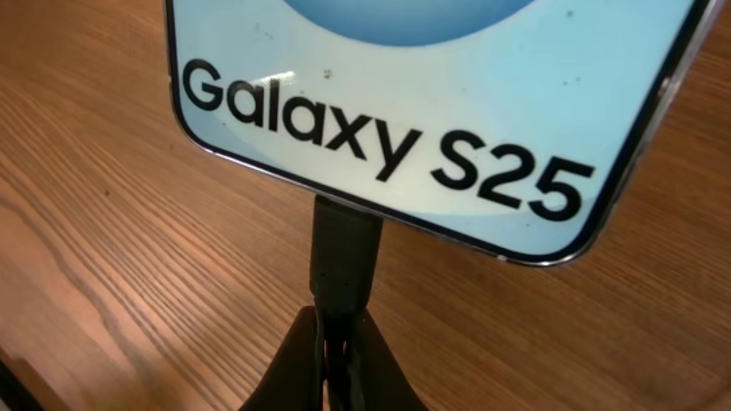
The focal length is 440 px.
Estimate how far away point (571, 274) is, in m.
0.278
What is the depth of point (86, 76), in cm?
45.0
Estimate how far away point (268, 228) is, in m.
0.353
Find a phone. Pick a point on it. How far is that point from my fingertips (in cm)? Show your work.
Where the fingertips would meet: pixel (334, 327), depth ≈ 9.5 cm
Phone: pixel (434, 69), depth ≈ 5.5 cm
Forward = object depth − fingertip depth = 5.5 − 9.5 = -4.0 cm
Right of the fingertips ≈ 1.3 cm
Down from the fingertips ≈ -4.7 cm
Total distance = √(forward² + right² + down²) = √((-4.0)² + 1.3² + (-4.7)²) = 6.3 cm
